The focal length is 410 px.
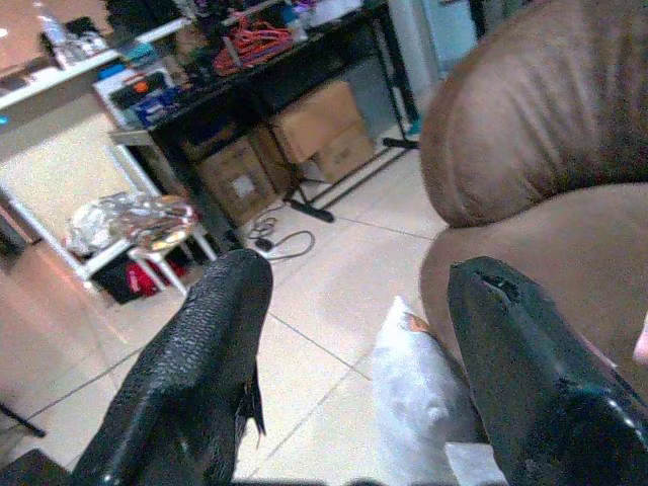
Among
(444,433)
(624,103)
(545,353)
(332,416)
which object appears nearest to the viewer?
(545,353)

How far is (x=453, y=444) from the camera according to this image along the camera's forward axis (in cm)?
51.9

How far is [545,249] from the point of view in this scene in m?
0.663

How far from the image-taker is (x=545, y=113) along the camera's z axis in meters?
0.748

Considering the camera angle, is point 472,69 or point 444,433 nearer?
point 444,433

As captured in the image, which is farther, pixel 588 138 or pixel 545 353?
pixel 588 138

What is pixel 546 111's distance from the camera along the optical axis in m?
0.747

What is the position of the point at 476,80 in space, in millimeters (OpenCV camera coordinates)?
(274, -297, 756)

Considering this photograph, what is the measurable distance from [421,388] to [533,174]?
18.33 inches

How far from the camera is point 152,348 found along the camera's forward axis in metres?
0.068

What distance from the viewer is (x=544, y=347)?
0.066 metres

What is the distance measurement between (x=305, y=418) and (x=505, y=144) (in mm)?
824

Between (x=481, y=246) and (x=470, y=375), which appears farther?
(x=481, y=246)

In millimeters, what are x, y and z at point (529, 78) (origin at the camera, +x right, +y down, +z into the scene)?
(365, -296, 742)

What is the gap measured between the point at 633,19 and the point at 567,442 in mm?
861

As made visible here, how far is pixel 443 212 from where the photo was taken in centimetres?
83.6

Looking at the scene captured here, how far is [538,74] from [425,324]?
49.3 cm

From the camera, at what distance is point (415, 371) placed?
24.61 inches

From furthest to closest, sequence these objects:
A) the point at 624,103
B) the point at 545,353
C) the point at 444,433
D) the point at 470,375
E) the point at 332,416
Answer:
the point at 332,416, the point at 624,103, the point at 444,433, the point at 470,375, the point at 545,353

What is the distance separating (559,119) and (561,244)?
0.813ft

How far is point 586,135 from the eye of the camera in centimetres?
74.6

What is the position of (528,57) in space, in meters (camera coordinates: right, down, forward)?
(0.363, -0.334, 0.742)
